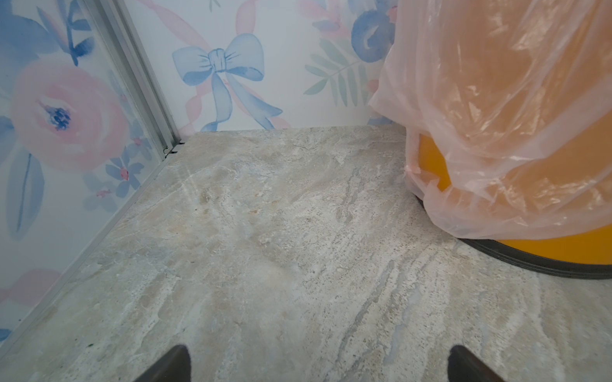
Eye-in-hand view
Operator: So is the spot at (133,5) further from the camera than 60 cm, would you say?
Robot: Nope
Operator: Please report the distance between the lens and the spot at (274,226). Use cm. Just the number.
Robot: 27.7
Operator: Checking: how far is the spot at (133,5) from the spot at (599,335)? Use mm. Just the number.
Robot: 594
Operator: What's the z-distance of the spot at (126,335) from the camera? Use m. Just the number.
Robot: 0.204
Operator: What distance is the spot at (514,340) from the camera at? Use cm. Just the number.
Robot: 16.2
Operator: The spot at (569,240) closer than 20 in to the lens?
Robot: Yep
